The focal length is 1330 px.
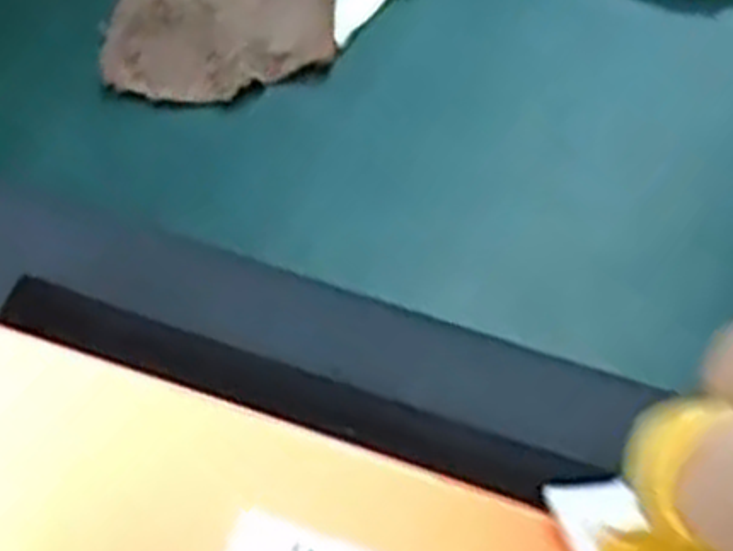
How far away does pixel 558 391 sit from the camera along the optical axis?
0.258 metres

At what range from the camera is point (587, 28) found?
0.349 metres

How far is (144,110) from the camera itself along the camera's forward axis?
1.063ft

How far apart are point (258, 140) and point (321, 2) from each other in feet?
0.142

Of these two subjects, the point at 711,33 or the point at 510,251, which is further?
the point at 711,33

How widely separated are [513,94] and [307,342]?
10.7cm

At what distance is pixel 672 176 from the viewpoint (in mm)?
326

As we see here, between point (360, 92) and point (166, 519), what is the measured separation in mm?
132

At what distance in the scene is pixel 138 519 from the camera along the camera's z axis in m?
0.239

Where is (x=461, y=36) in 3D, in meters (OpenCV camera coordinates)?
(0.024, -0.061, 0.343)

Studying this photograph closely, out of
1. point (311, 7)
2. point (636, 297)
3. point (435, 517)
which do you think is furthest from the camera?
point (311, 7)

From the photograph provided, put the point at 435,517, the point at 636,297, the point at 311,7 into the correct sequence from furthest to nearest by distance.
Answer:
the point at 311,7 > the point at 636,297 > the point at 435,517

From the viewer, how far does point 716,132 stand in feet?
1.096

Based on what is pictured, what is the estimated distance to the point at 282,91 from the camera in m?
0.329

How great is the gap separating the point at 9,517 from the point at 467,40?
0.175 metres

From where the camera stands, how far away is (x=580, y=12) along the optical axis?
350 mm

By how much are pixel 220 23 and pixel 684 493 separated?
0.186 meters

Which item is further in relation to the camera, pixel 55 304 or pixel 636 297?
pixel 636 297

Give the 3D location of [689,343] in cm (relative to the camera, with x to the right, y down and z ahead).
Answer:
(7.0, 1.5, 29.4)

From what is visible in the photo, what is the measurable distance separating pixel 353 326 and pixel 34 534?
0.073 meters

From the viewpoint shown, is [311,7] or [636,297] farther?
[311,7]

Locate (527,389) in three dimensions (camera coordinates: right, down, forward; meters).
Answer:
(0.031, 0.022, 0.257)

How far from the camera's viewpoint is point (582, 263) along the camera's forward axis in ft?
1.005
